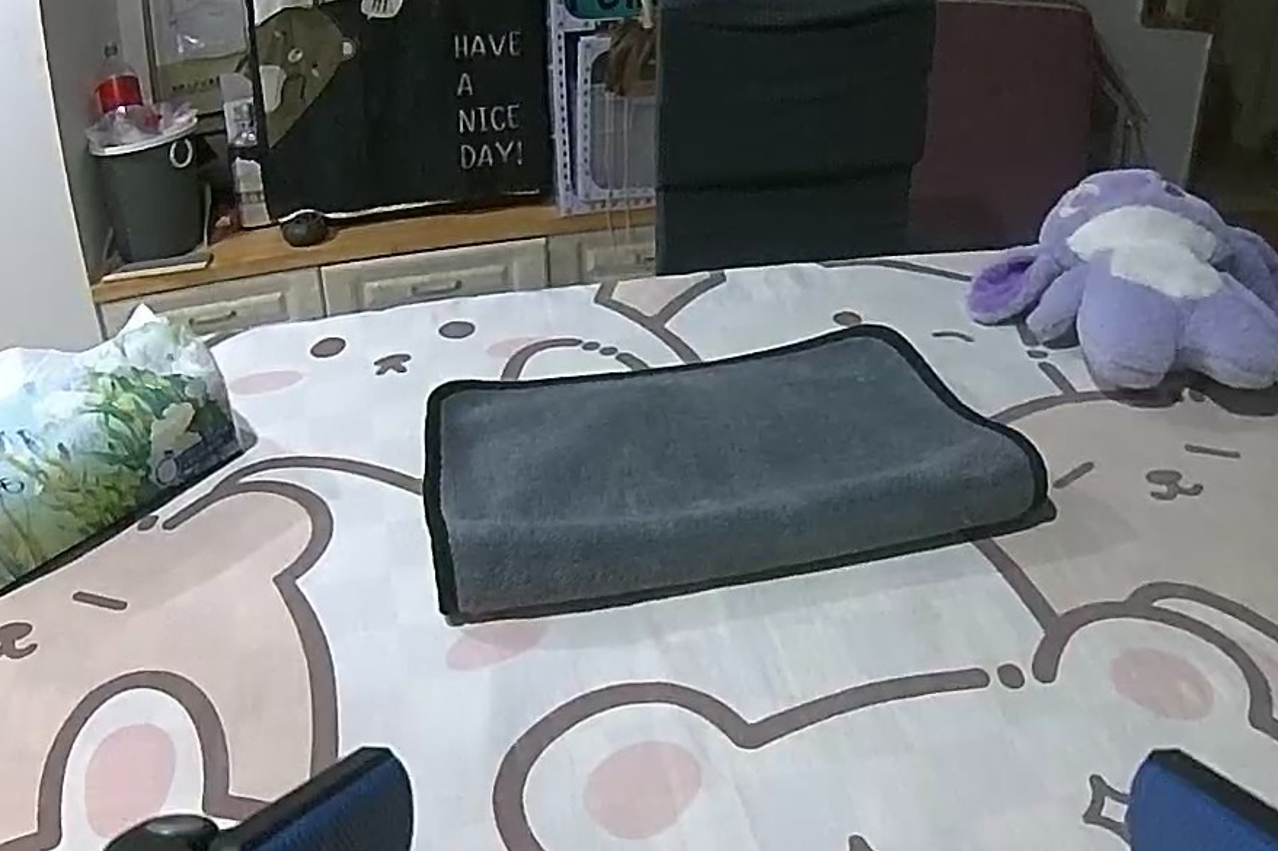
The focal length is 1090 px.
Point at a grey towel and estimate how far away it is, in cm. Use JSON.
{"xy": [724, 472], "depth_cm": 55.9}
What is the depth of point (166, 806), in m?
0.373
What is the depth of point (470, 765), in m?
0.408
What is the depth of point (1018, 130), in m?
2.142
